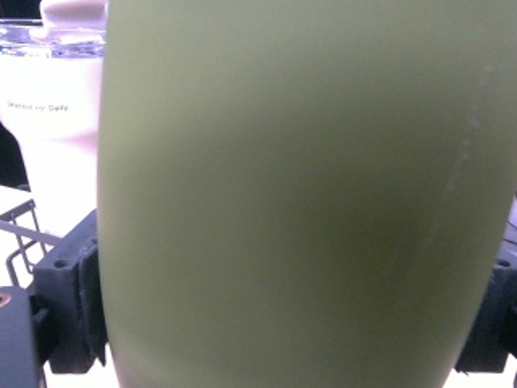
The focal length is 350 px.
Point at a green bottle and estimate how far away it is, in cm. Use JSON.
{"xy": [315, 123], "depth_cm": 4.4}
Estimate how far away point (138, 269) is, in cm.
5.9
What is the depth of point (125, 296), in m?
0.063
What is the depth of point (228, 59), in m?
0.045
